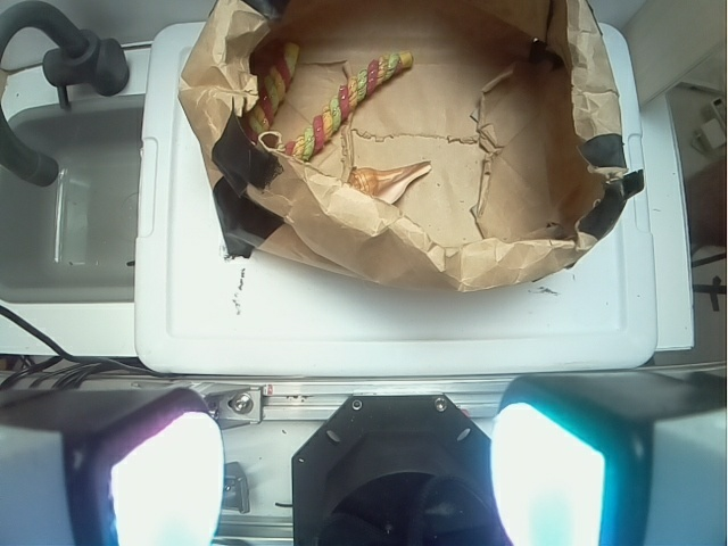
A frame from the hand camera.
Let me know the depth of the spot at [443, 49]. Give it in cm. 30.1 centimeters.
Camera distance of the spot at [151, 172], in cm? 30.5 centimeters.
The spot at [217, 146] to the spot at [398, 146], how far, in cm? 15.5 centimeters.
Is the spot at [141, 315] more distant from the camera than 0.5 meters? No.
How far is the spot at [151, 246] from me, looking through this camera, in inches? 11.8 inches.
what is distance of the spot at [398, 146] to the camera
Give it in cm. 29.9 centimeters.
